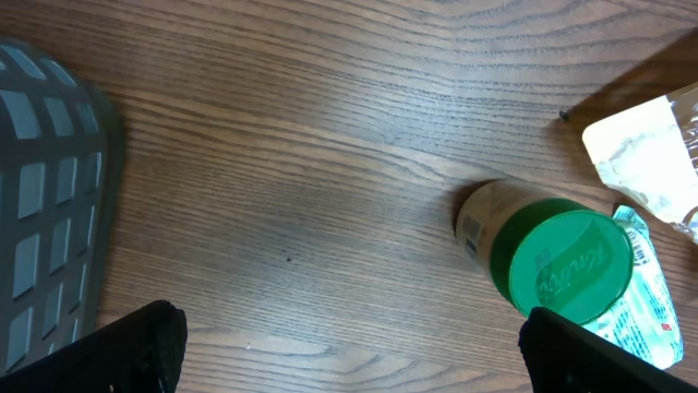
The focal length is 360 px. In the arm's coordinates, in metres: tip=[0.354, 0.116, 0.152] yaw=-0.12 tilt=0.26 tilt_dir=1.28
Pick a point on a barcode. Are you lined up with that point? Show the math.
Barcode: at (471, 227)
Spot straight below the gripper: (339, 200)
Error right in the picture ≈ 0.084 m
Error up in the picture ≈ -0.011 m
Picture right, in the arm's axes = (cos(yaw), sin(yaw)) = (cos(-0.12), sin(-0.12)) = (0.993, -0.120)
Picture up, in the arm's axes = (-sin(yaw), cos(yaw)) = (0.120, 0.993)
Move = error right × picture right + error up × picture up = 0.084 × (0.993, -0.120) + (-0.011) × (0.120, 0.993) = (0.082, -0.021) m
Goal = tip + move = (0.354, 0.116) + (0.082, -0.021) = (0.436, 0.095) m
Distance to move = √(0.082² + (-0.021)²) = 0.085 m
Lined up (within 0.02 m)? 0.085 ≥ 0.02, so no
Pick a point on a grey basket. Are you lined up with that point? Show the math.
Grey basket: at (59, 121)
Spot straight below the gripper: (339, 200)
Error right in the picture ≈ -0.127 m
Error up in the picture ≈ 0.053 m
Picture right, in the arm's axes = (cos(yaw), sin(yaw)) = (cos(-0.12), sin(-0.12)) = (0.993, -0.120)
Picture up, in the arm's axes = (-sin(yaw), cos(yaw)) = (0.120, 0.993)
Move = error right × picture right + error up × picture up = -0.127 × (0.993, -0.120) + 0.053 × (0.120, 0.993) = (-0.120, 0.068) m
Goal = tip + move = (0.354, 0.116) + (-0.120, 0.068) = (0.234, 0.184) m
Distance to move = √((-0.120)² + 0.068²) = 0.138 m
Lined up (within 0.02 m)? 0.138 ≥ 0.02, so no
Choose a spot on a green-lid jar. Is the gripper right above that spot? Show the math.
Green-lid jar: at (551, 249)
Spot straight below the gripper: (339, 200)
Error right in the picture ≈ 0.106 m
Error up in the picture ≈ -0.007 m
Picture right, in the arm's axes = (cos(yaw), sin(yaw)) = (cos(-0.12), sin(-0.12)) = (0.993, -0.120)
Picture up, in the arm's axes = (-sin(yaw), cos(yaw)) = (0.120, 0.993)
Move = error right × picture right + error up × picture up = 0.106 × (0.993, -0.120) + (-0.007) × (0.120, 0.993) = (0.104, -0.020) m
Goal = tip + move = (0.354, 0.116) + (0.104, -0.020) = (0.458, 0.096) m
Distance to move = √(0.104² + (-0.020)²) = 0.106 m
Lined up (within 0.02 m)? 0.106 ≥ 0.02, so no
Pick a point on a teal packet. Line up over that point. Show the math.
Teal packet: at (638, 323)
Spot straight below the gripper: (339, 200)
Error right in the picture ≈ 0.213 m
Error up in the picture ≈ -0.084 m
Picture right, in the arm's axes = (cos(yaw), sin(yaw)) = (cos(-0.12), sin(-0.12)) = (0.993, -0.120)
Picture up, in the arm's axes = (-sin(yaw), cos(yaw)) = (0.120, 0.993)
Move = error right × picture right + error up × picture up = 0.213 × (0.993, -0.120) + (-0.084) × (0.120, 0.993) = (0.201, -0.109) m
Goal = tip + move = (0.354, 0.116) + (0.201, -0.109) = (0.555, 0.007) m
Distance to move = √(0.201² + (-0.109)²) = 0.229 m
Lined up before the move (within 0.02 m)? 0.229 ≥ 0.02, so no
